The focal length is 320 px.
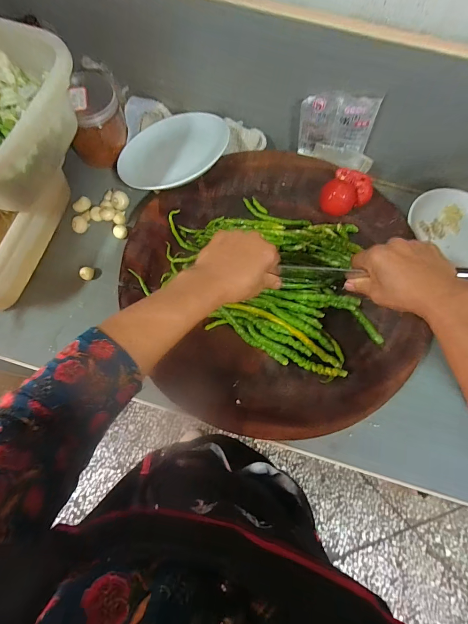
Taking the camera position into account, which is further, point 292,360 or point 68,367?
point 292,360

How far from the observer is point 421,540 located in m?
1.05

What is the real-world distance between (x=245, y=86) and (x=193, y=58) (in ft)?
0.28

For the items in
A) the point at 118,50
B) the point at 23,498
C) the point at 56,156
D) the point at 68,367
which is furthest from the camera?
the point at 118,50

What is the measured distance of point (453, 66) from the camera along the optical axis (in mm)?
428

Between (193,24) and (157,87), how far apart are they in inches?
4.14

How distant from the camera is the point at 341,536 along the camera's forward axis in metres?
1.06

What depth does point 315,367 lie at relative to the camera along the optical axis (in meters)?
0.42

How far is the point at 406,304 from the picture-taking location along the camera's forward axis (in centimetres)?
32.1

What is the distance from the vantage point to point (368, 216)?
0.50m

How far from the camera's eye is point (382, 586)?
1.00 m

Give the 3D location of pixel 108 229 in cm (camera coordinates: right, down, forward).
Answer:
(-20.0, -13.2, 50.5)

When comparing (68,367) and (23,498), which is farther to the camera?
(68,367)

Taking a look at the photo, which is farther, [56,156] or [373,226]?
[373,226]

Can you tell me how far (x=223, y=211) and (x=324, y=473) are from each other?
1.03 meters

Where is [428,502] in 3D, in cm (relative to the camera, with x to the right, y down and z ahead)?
(66.5, 64.9, 108.5)

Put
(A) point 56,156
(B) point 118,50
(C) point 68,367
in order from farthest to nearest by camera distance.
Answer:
(B) point 118,50 → (A) point 56,156 → (C) point 68,367

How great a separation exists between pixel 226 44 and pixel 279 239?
0.943 ft

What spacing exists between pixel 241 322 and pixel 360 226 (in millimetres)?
247

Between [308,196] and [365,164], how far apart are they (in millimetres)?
102

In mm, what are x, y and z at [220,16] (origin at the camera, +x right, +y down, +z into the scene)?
(-18, -401, 432)

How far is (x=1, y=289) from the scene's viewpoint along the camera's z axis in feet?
1.36

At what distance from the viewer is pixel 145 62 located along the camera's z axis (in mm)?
488
